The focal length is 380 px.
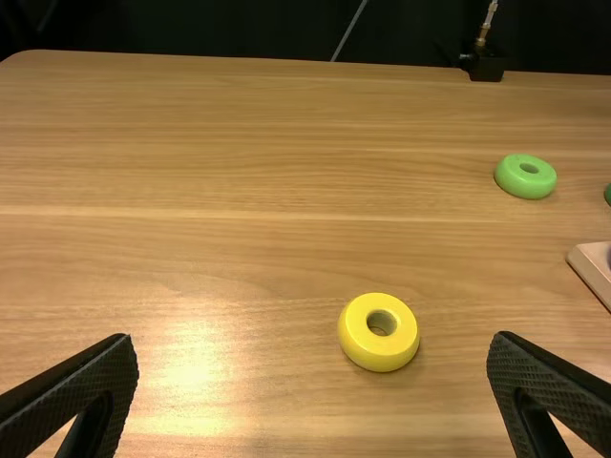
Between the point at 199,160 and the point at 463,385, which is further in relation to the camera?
the point at 199,160

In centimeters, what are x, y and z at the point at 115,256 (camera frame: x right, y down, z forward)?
(-14.1, 2.1, 27.0)

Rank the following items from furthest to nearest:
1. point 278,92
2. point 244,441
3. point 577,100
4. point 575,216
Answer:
point 577,100 > point 278,92 > point 575,216 > point 244,441

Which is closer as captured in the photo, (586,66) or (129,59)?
(129,59)

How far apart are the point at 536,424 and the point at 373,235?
0.234 metres

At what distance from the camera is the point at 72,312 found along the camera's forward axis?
0.772 ft

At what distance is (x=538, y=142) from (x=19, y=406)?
0.493m

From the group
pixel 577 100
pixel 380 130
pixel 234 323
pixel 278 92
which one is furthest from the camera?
pixel 577 100

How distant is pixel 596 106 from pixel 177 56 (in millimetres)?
597

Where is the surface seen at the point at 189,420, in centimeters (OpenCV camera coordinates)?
(-6.2, 10.1, 19.3)

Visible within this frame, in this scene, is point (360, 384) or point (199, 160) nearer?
point (360, 384)

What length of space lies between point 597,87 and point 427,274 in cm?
50.7

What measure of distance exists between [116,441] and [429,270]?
0.789ft

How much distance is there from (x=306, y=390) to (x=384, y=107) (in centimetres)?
36.7

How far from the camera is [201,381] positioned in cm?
20.8

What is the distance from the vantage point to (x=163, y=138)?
38.8 cm

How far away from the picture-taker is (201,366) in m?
0.214

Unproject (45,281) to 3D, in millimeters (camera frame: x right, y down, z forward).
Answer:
(-179, 37, 252)

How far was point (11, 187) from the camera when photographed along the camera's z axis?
321mm

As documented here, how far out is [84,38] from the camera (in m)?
0.579

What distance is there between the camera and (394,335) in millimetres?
213

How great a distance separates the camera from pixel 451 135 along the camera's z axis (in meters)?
0.423

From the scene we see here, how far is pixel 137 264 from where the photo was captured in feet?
0.874
